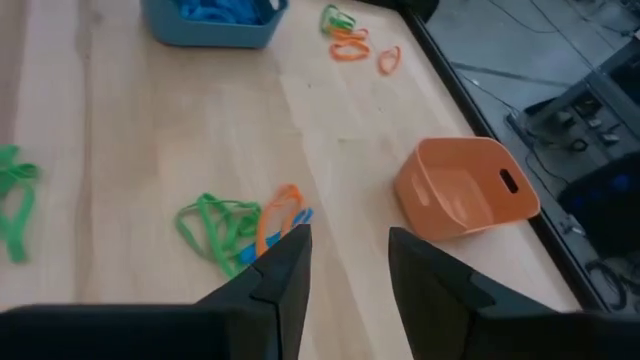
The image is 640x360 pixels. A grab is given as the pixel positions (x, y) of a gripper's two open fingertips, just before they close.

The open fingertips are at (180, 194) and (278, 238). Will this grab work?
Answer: Yes

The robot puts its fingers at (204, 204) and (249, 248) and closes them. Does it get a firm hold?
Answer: No

